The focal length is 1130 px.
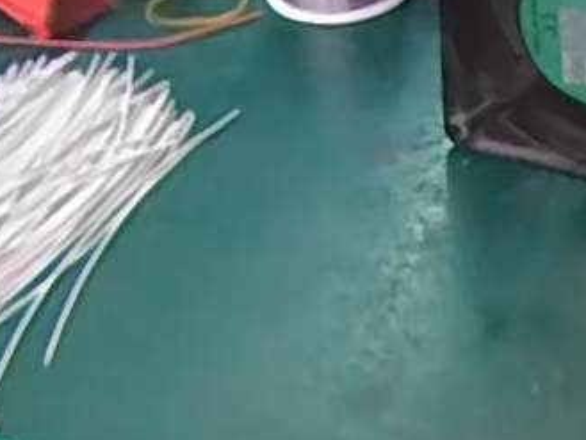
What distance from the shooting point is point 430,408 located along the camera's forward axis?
315 mm

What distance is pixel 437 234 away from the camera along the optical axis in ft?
1.230

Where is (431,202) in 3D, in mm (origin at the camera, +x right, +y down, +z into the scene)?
(48, -6, 389)

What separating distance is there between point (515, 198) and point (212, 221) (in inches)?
4.14

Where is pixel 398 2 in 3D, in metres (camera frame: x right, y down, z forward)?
(0.047, -0.097, 0.506)

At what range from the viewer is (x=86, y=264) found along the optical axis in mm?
386

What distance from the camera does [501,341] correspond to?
0.334m

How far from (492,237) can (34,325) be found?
5.94 inches

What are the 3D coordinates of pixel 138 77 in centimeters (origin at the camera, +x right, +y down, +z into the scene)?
(-6.2, -5.7, 45.7)

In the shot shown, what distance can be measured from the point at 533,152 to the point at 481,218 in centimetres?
3.6

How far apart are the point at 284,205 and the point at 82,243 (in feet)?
0.233

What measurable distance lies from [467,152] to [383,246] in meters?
0.058

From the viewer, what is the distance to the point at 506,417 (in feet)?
1.022

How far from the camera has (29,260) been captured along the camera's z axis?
38.2 centimetres

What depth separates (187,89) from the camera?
1.514ft

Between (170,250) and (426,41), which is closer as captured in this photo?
(170,250)

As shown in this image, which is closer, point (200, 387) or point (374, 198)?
point (200, 387)

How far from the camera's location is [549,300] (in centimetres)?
34.5

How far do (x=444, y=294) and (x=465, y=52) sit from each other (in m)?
0.093

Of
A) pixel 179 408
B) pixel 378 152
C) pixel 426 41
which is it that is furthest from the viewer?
pixel 426 41

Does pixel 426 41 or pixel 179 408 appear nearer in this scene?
pixel 179 408

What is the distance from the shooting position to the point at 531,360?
0.327 meters

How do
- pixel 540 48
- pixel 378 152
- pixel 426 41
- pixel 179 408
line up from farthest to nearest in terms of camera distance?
1. pixel 426 41
2. pixel 378 152
3. pixel 540 48
4. pixel 179 408
